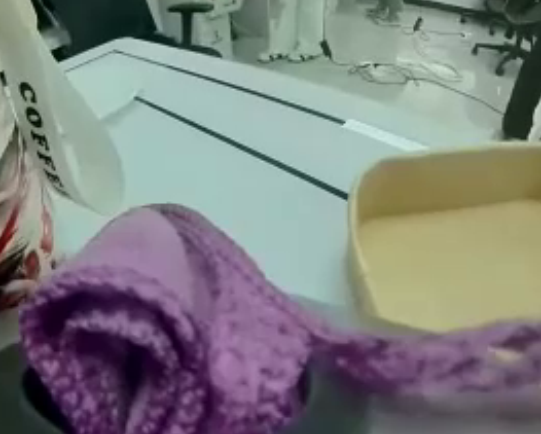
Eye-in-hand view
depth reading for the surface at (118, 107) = 29 centimeters.
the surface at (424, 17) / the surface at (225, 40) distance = 248 centimeters.
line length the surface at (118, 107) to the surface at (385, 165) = 26 centimeters.
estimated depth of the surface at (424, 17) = 313 centimeters.
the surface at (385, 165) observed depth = 18 centimeters.
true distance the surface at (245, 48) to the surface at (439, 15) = 254 centimeters.
